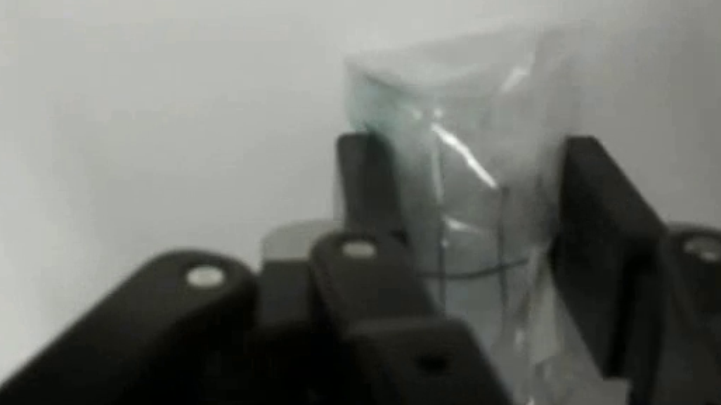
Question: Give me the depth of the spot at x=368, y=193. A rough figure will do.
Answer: around 15 centimetres

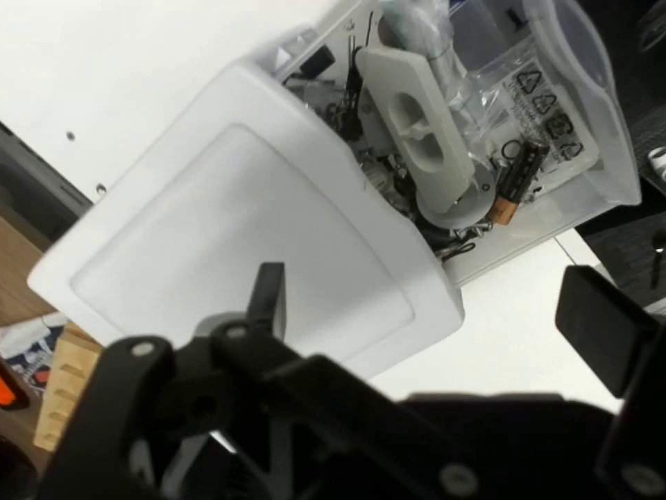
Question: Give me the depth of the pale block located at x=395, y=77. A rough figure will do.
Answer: around 25 centimetres

